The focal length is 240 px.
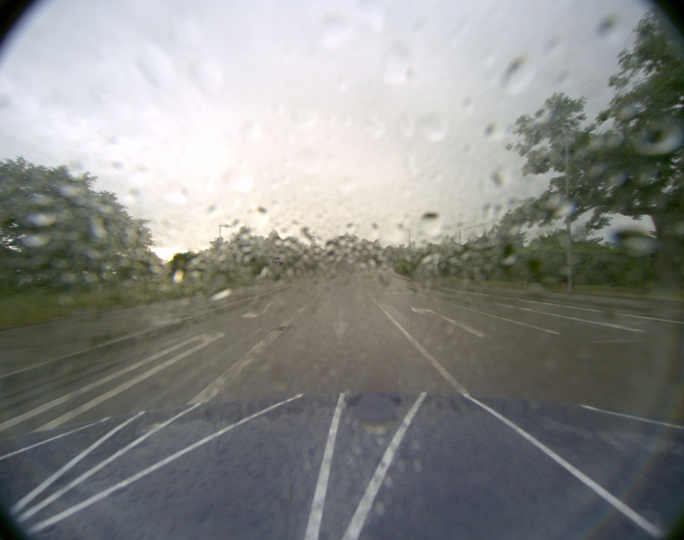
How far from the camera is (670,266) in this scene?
10.8 meters

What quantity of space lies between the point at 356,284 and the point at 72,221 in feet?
72.3

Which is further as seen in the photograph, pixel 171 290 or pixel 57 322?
pixel 171 290

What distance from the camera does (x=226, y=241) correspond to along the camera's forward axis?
60133mm

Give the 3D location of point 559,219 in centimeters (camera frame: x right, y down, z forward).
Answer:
(1340, -329, 1490)

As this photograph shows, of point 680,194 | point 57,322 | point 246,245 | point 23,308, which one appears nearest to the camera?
point 57,322

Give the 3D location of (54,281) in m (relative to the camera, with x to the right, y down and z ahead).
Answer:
(-17.13, 0.54, 14.24)

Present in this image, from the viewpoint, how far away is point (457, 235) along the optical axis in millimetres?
32302

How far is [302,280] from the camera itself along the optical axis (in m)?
32.9

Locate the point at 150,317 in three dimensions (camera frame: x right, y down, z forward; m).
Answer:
(-6.31, 1.47, 7.85)

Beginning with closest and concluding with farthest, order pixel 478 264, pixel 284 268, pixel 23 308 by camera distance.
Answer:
1. pixel 23 308
2. pixel 478 264
3. pixel 284 268

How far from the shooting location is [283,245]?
50833 mm

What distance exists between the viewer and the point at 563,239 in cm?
3907

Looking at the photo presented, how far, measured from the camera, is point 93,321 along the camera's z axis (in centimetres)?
732

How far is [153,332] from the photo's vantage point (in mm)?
6039

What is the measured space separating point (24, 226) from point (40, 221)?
0.76 m

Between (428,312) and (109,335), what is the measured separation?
9.33 m

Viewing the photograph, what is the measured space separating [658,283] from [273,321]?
17325 millimetres

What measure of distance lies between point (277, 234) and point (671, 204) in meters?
48.8

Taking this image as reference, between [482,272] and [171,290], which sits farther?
[482,272]

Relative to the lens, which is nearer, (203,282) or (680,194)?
(680,194)

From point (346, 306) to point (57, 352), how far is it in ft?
28.1

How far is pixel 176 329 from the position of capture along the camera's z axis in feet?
21.3
